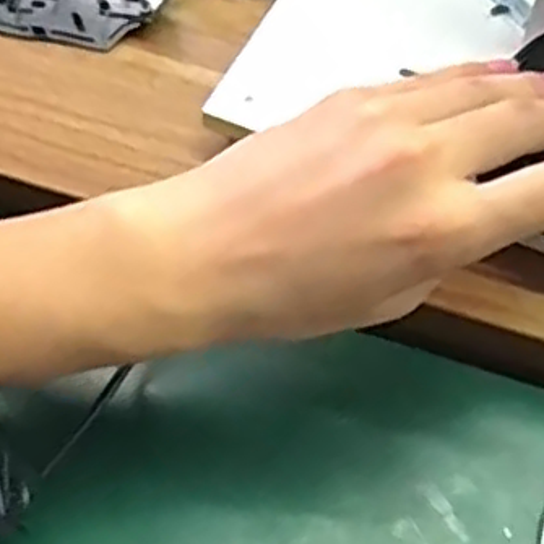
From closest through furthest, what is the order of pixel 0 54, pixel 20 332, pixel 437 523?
pixel 20 332
pixel 437 523
pixel 0 54

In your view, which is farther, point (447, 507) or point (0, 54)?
point (0, 54)

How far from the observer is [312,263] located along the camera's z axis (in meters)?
0.289

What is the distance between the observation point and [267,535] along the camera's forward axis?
35.5cm

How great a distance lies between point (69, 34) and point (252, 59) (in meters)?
0.100

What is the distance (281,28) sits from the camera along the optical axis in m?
0.434

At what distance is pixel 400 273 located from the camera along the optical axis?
28.6 centimetres

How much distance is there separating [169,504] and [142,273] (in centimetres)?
11.6

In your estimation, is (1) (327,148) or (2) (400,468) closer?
(1) (327,148)

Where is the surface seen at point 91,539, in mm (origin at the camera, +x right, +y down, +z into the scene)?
(-68, 101, 350)

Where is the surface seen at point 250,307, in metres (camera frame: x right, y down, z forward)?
(-0.007, 0.012, 0.298)

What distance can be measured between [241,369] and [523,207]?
16.8cm

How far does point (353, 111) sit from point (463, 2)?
0.188m

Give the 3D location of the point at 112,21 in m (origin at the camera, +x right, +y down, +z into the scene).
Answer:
(-0.077, -0.120, 0.463)

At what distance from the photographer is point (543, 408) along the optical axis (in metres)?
0.384

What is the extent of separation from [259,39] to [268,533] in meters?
0.219

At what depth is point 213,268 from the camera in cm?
29.2

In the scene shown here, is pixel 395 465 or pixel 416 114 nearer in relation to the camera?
pixel 416 114

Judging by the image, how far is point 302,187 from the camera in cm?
29.1

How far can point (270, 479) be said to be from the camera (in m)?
0.373

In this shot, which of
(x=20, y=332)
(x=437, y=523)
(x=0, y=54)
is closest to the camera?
(x=20, y=332)

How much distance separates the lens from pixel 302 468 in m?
0.377

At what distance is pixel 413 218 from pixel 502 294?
0.112 meters
